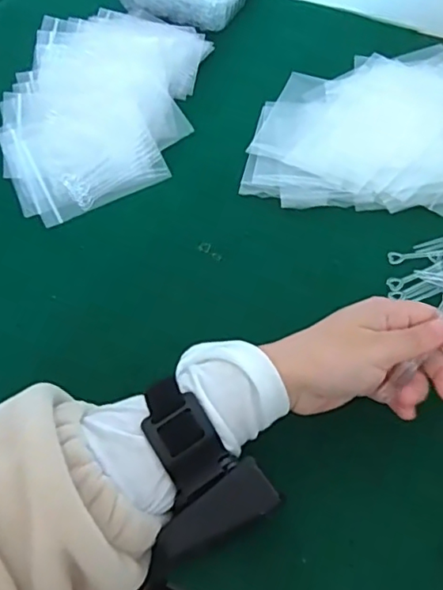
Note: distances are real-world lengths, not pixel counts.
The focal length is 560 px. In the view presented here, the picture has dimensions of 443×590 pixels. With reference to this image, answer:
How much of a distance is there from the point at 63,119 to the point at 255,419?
0.34 m

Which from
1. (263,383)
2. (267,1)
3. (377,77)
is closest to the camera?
(263,383)

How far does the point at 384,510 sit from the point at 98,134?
39.1 centimetres

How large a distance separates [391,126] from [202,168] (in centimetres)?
18.2

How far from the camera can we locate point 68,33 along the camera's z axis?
0.55m

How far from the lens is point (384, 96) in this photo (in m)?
0.53

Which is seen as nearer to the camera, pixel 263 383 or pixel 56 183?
pixel 263 383

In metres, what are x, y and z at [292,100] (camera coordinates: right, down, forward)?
(0.072, -0.199, 0.551)

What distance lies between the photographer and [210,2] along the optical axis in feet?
1.91

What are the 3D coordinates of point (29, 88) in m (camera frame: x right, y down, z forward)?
(-0.180, -0.195, 0.518)

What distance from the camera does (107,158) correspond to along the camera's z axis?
50.6 cm

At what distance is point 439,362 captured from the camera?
356 mm

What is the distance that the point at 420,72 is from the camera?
54.3 cm

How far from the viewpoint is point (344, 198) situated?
18.94 inches

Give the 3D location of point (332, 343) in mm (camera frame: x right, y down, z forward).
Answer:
(68, 29, 341)

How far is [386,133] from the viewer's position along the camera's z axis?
50.3 cm

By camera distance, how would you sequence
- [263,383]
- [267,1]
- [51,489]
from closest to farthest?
[51,489], [263,383], [267,1]

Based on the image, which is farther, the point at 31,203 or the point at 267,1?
the point at 267,1

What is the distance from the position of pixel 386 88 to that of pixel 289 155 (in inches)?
5.00

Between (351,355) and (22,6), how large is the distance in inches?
23.46

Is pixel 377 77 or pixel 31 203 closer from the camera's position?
pixel 31 203

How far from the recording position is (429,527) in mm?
382

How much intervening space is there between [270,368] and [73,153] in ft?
0.94
